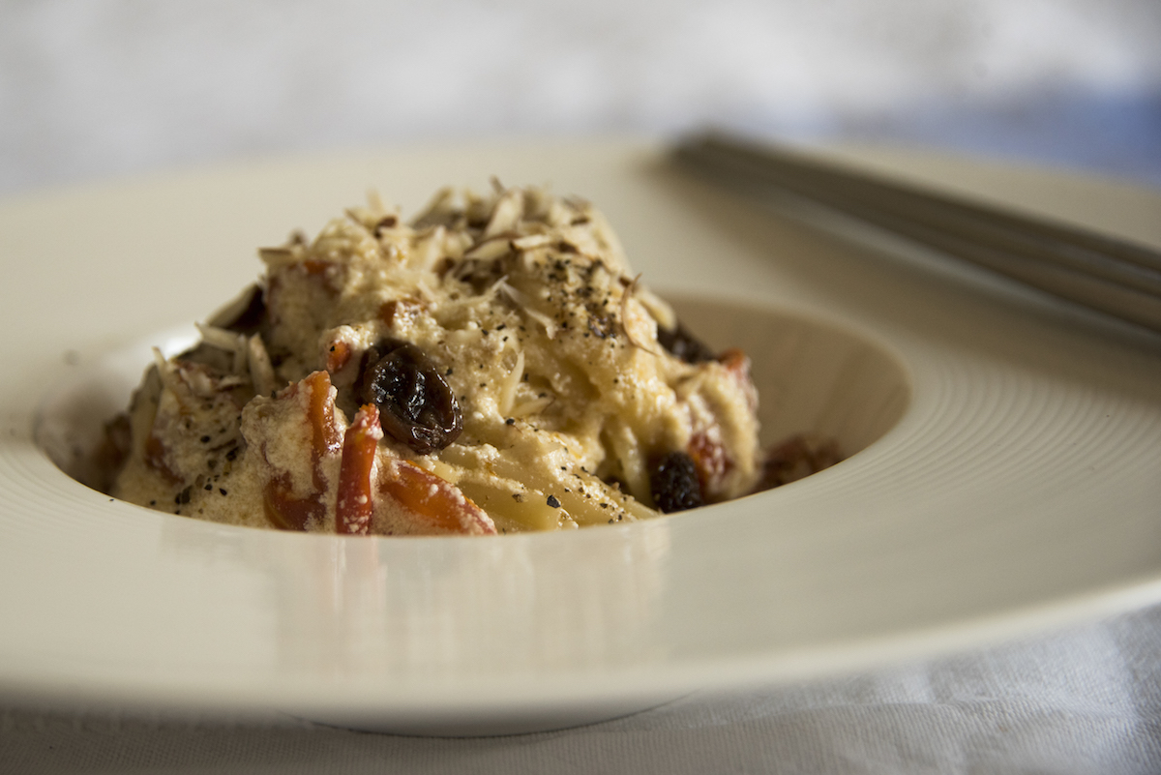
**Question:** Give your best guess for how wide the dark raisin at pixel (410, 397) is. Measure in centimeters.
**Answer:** Approx. 0.9 centimeters.

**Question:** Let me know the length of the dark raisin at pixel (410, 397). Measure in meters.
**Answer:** Approx. 0.015 meters.

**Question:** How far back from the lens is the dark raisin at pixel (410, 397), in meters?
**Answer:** Approx. 0.205 meters.

